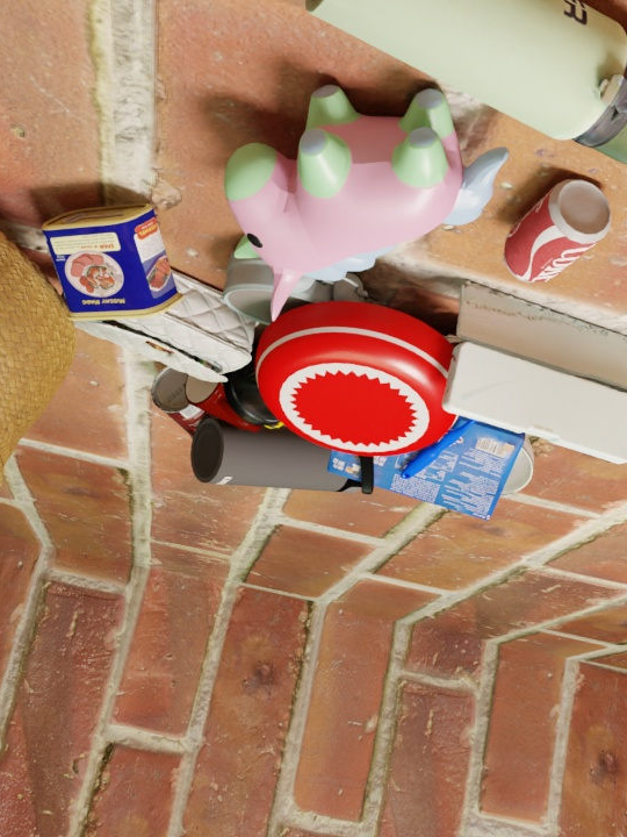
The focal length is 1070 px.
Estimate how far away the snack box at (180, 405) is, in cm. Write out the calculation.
Edges: (158, 373), (207, 416)
Actual size across the line of sight ≈ 8.6 cm
Size in the image = √((207 - 158)² + (416 - 373)²) = 65 px
Distance from the camera = focal length × actual size / size in the image = 1070 × 8.6 / 65 = 141.6 cm
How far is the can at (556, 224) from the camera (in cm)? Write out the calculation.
Edges: (508, 269), (602, 191)
Actual size across the line of sight ≈ 9.7 cm
Size in the image = √((602 - 508)² + (269 - 191)²) = 122 px
Distance from the camera = focal length × actual size / size in the image = 1070 × 9.7 / 122 = 85.1 cm
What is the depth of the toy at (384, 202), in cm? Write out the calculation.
Edges: (269, 266), (506, 149)
Actual size across the line of sight ≈ 19.9 cm
Size in the image = √((506 - 269)² + (266 - 149)²) = 264 px
Distance from the camera = focal length × actual size / size in the image = 1070 × 19.9 / 264 = 80.7 cm
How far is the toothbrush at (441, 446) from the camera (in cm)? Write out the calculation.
Edges: (401, 477), (470, 419)
Actual size across the line of sight ≈ 9.8 cm
Size in the image = √((470 - 401)² + (477 - 419)²) = 90 px
Distance from the camera = focal length × actual size / size in the image = 1070 × 9.8 / 90 = 116.5 cm
